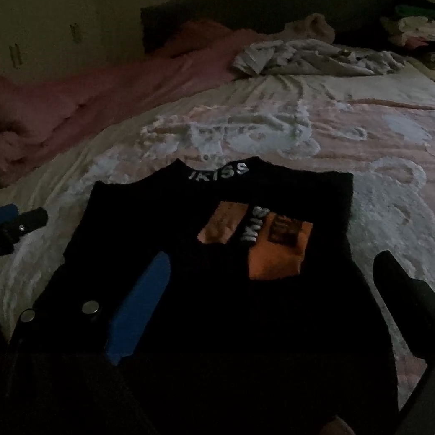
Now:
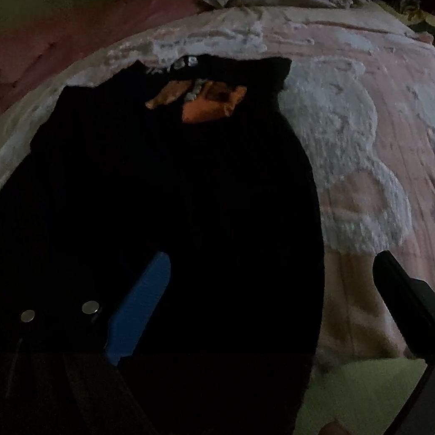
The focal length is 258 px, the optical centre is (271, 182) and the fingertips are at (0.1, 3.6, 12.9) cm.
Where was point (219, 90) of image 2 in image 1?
[284, 228]
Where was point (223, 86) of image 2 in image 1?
[287, 223]
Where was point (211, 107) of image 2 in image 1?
[279, 257]
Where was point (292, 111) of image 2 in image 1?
[363, 253]
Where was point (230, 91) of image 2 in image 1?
[297, 232]
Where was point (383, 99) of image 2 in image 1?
out of view
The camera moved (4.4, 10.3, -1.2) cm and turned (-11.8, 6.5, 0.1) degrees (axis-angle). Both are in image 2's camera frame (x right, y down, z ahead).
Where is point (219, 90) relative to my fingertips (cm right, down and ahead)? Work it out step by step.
In image 1: (284, 228)
Lens distortion: too large to triangulate
Depth by eye ~ 29.0 cm
Right of the camera ~ -6.2 cm
Down from the camera ~ -11.0 cm
From the fingertips = (right, down, depth) - fingertips = (-6.2, -11.0, 29.0) - (0.1, 3.6, 12.9) = (-6.3, -14.6, 16.1) cm
Between the fingers? no
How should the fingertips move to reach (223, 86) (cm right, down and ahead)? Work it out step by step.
In image 1: (287, 223)
Lens distortion: too large to triangulate
Depth by eye ~ 29.6 cm
Right of the camera ~ -5.9 cm
Down from the camera ~ -11.6 cm
From the fingertips = (right, down, depth) - fingertips = (-5.9, -11.6, 29.6) - (0.1, 3.6, 12.9) = (-6.0, -15.2, 16.7) cm
Between the fingers? no
